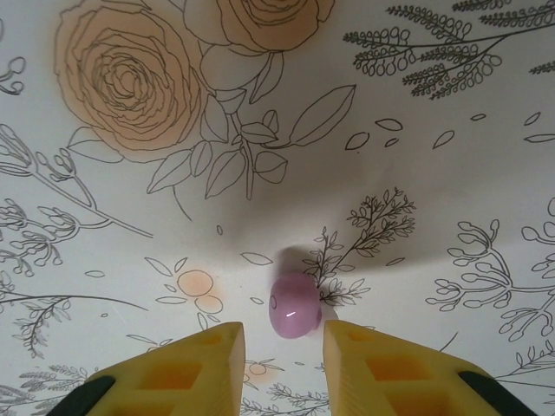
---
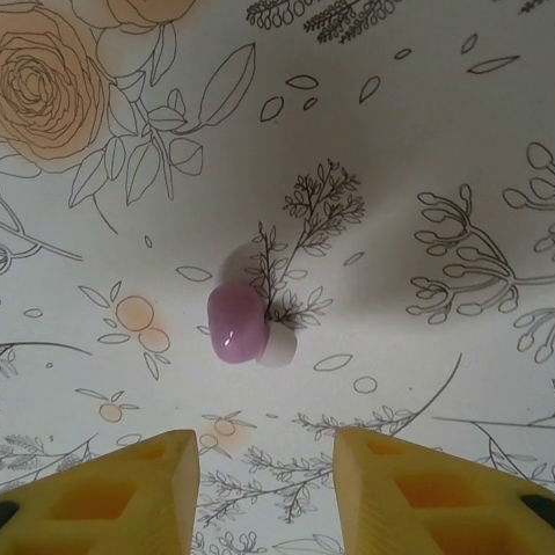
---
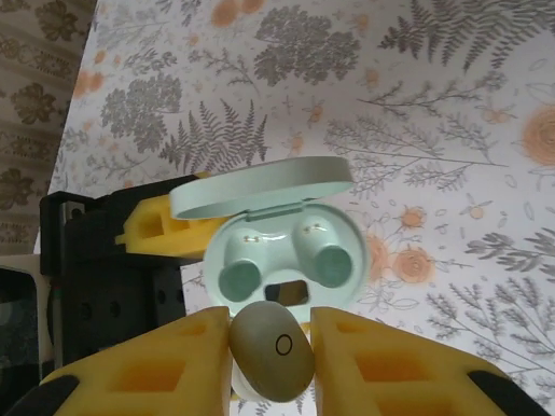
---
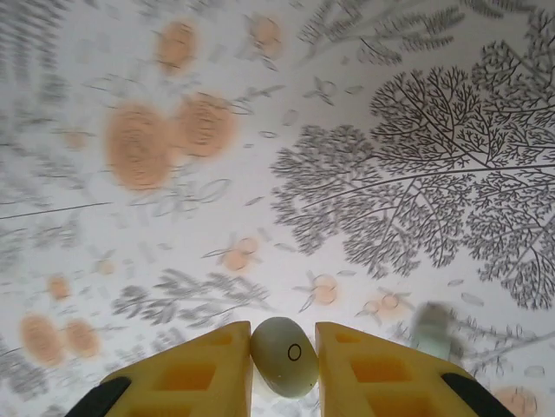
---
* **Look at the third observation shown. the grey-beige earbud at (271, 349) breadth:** 1.4 cm
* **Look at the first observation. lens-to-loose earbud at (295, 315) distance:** 9.9 cm
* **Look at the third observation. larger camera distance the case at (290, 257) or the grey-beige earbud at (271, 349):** the case
